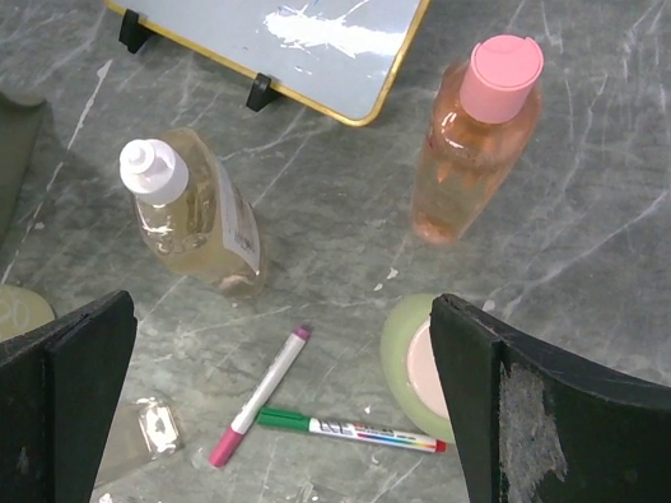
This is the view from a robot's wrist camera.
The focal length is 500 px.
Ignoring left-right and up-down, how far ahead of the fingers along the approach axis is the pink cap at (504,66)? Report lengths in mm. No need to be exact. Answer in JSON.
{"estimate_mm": 115}

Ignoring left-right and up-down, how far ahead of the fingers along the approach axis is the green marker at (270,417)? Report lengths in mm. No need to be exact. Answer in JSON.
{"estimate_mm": 56}

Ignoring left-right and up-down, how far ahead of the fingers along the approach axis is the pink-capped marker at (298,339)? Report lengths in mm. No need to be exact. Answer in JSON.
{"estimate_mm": 107}

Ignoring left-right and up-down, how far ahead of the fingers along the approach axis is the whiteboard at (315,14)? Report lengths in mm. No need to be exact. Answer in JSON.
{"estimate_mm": 314}

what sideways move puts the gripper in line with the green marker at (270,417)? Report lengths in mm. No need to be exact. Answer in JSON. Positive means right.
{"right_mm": -20}

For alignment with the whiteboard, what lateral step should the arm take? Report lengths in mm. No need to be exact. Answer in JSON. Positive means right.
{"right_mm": 13}

